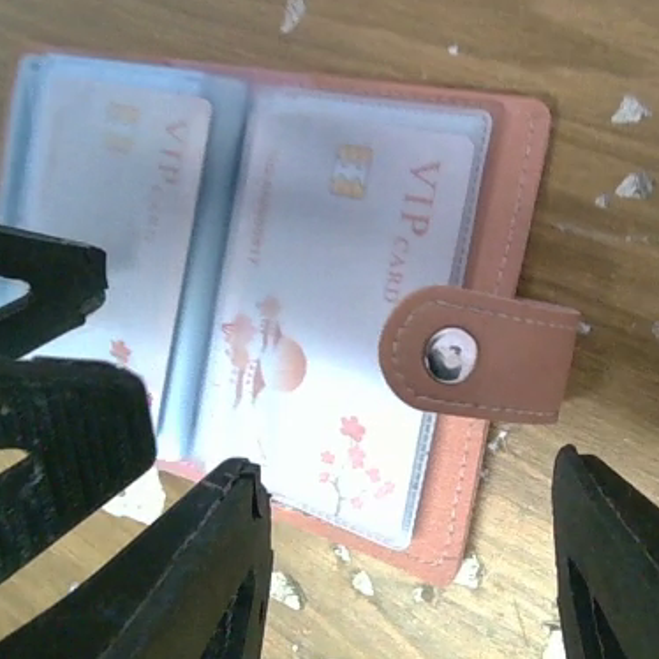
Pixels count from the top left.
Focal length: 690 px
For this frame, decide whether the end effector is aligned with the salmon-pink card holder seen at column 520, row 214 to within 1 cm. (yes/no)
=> No.
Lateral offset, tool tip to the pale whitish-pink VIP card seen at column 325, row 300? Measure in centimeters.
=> 1.9 cm left.
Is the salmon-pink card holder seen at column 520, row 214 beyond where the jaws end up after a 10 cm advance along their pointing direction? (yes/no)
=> No.
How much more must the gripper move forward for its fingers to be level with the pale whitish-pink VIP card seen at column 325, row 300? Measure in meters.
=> 0.062 m.
